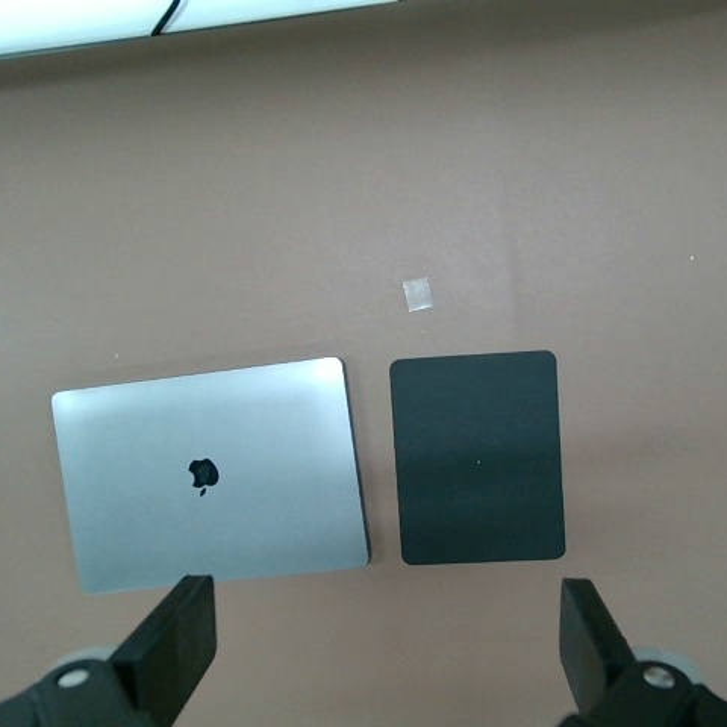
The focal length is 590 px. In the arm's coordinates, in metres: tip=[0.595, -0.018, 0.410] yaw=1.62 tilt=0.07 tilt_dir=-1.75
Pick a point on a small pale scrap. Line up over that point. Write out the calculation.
Small pale scrap: pixel (415, 288)
Spot straight below the gripper: (446, 403)
Offset right in the picture ≈ -0.028 m
Offset up in the picture ≈ 0.113 m
Picture right, in the arm's axes = (cos(yaw), sin(yaw)) = (cos(1.62), sin(1.62)) = (-0.049, 0.999)
Picture up, in the arm's axes = (-sin(yaw), cos(yaw)) = (-0.999, -0.049)
Move = offset right · picture right + offset up · picture up = -0.028 · (-0.049, 0.999) + 0.113 · (-0.999, -0.049) = (-0.112, -0.034) m
Goal = tip + move = (0.595, -0.018) + (-0.112, -0.034) = (0.483, -0.052) m
Length of the move = √((-0.112)² + (-0.034)²) = 0.117 m
Already lined up (within 0.02 m)? 0.117 ≥ 0.02, so no
